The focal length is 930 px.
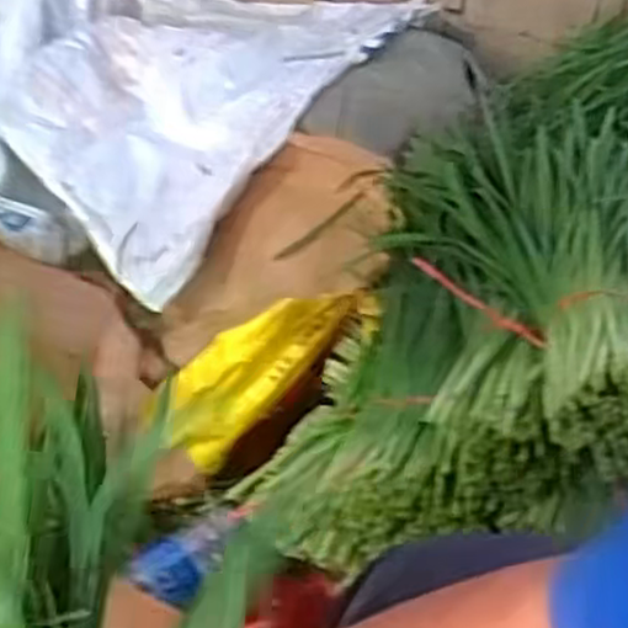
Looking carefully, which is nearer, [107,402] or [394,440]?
[394,440]

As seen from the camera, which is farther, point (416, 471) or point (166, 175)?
point (166, 175)

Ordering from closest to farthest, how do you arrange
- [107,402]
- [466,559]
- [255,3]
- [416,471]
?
[466,559], [416,471], [107,402], [255,3]

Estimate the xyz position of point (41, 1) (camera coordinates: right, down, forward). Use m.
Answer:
(-0.380, -0.436, 1.301)

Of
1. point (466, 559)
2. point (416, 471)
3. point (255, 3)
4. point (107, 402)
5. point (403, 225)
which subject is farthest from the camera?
point (255, 3)

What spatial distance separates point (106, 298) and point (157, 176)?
171 millimetres

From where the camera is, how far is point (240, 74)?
131.6 centimetres

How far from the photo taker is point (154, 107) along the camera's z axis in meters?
1.297

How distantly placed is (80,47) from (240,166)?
30.4cm

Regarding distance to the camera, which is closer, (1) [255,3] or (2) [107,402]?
(2) [107,402]

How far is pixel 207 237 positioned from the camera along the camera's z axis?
3.858 feet

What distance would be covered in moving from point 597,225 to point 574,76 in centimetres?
39.4

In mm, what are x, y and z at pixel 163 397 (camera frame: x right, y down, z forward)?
(-153, 83, 981)

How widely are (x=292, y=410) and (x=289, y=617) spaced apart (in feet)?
0.717

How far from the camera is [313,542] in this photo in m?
0.816

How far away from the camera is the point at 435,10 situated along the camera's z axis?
1.335 meters

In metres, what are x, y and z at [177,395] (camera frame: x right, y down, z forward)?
(-0.137, 0.082, 0.972)

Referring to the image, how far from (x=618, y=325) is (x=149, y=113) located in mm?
845

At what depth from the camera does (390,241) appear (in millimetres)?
847

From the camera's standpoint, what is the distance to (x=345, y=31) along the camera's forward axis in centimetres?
133.6

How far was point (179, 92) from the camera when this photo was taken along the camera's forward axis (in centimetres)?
130.8

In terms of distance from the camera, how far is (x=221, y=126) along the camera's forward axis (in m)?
1.278

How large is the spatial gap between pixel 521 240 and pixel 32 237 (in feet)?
2.232
